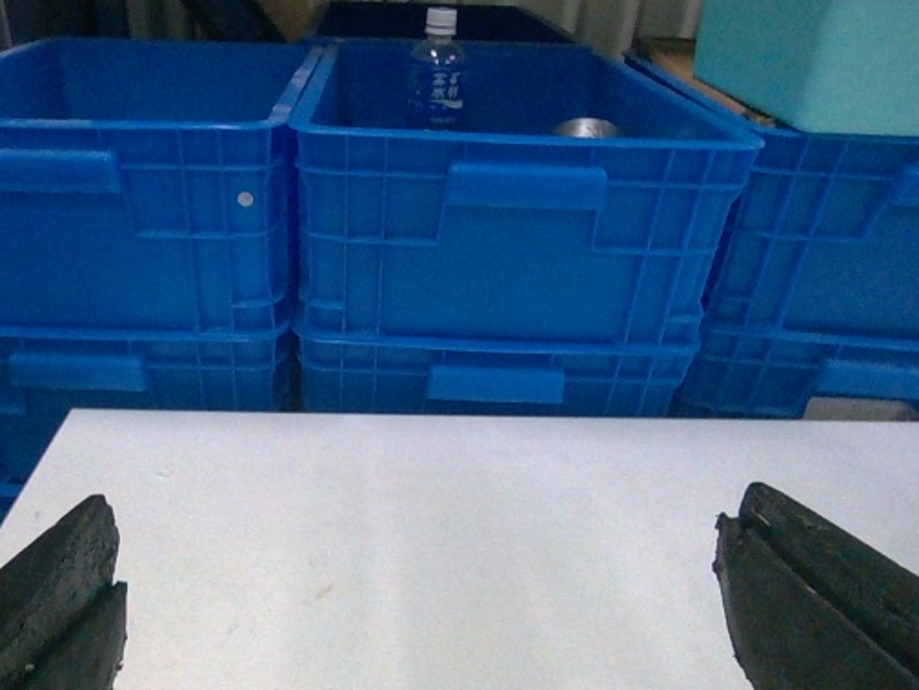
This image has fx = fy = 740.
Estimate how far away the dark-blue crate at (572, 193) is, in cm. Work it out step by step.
Actual size ≈ 29.9 cm
Opposite edges: (300, 182), (733, 201)
Size in the image = √((733 − 300)² + (201 − 182)²) = 433 px
Distance = focal length × actual size / size in the image = 740 × 29.9 / 433 = 51.1 cm
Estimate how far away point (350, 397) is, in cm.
59.0
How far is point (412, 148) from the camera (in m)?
0.484
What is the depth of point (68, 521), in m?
0.091
